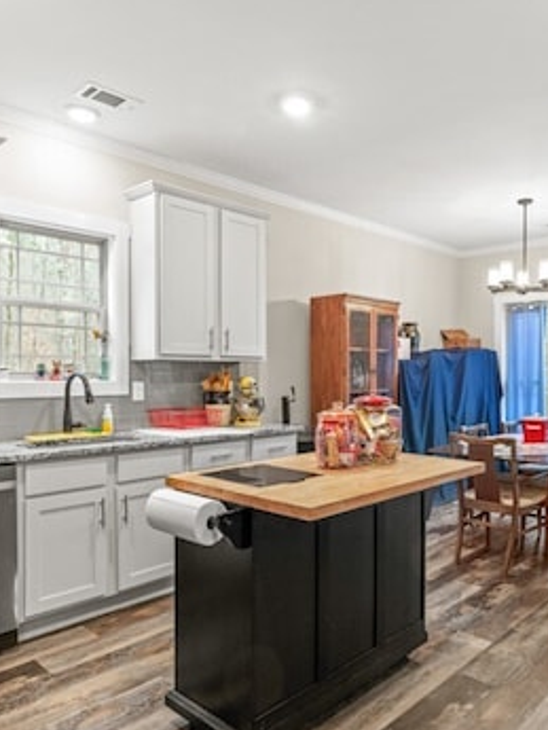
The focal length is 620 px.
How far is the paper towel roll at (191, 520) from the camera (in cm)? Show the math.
Edges: (144, 513), (223, 534)
Real span ≈ 26.4 cm
Span in pixels = sqrt((223 - 144)^2 + (534 - 513)^2) = 82 px
Distance = focal length * real span / span in pixels = 620 * 26.4 / 82 = 199.6 cm
